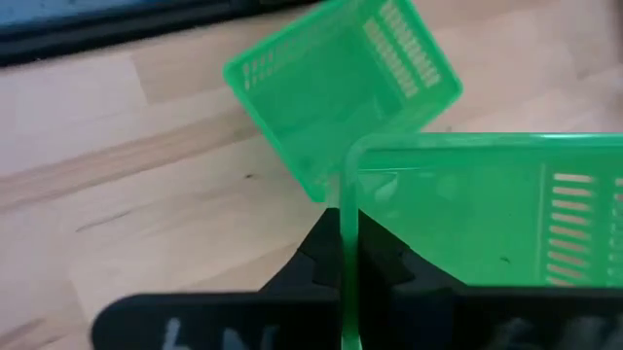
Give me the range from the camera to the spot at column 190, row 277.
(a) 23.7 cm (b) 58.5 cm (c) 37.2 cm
a
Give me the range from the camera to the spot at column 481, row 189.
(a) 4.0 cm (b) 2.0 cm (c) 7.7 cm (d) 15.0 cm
d
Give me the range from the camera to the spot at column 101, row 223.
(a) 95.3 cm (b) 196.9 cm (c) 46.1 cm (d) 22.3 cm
d
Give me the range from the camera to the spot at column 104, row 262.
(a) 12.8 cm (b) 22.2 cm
b
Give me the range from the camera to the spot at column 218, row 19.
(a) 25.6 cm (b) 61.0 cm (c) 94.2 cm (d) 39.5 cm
a
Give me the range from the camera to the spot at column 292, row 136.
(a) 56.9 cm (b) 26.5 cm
b
